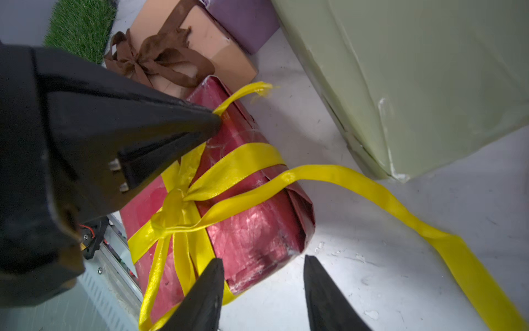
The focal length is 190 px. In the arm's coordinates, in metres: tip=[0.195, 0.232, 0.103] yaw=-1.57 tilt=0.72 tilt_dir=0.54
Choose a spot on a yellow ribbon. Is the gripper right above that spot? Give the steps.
Yellow ribbon: at (237, 168)
Spot straight below the gripper: (272, 258)
Gap right in the picture ≈ -0.023 m
Gap up in the picture ≈ 0.049 m
Picture right, in the arm's axes = (cos(yaw), sin(yaw)) = (cos(-1.57), sin(-1.57)) = (0.001, -1.000)
Picture up, in the arm's axes = (-sin(yaw), cos(yaw)) = (1.000, 0.001)
Move = gap right · picture right + gap up · picture up = -0.023 · (0.001, -1.000) + 0.049 · (1.000, 0.001) = (0.049, 0.023) m
Goal = tip + move = (0.195, 0.232) + (0.049, 0.023) = (0.244, 0.255) m
Distance to move = √(0.049² + 0.023²) = 0.054 m
Lined up (within 0.02 m)? 0.054 ≥ 0.02, so no
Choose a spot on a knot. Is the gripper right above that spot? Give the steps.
Knot: at (171, 200)
Spot straight below the gripper: (272, 258)
Gap right in the picture ≈ -0.068 m
Gap up in the picture ≈ 0.029 m
Picture right, in the arm's axes = (cos(yaw), sin(yaw)) = (cos(-1.57), sin(-1.57)) = (0.001, -1.000)
Picture up, in the arm's axes = (-sin(yaw), cos(yaw)) = (1.000, 0.001)
Move = gap right · picture right + gap up · picture up = -0.068 · (0.001, -1.000) + 0.029 · (1.000, 0.001) = (0.029, 0.068) m
Goal = tip + move = (0.195, 0.232) + (0.029, 0.068) = (0.224, 0.300) m
Distance to move = √(0.029² + 0.068²) = 0.074 m
Lined up (within 0.02 m)? 0.074 ≥ 0.02, so no
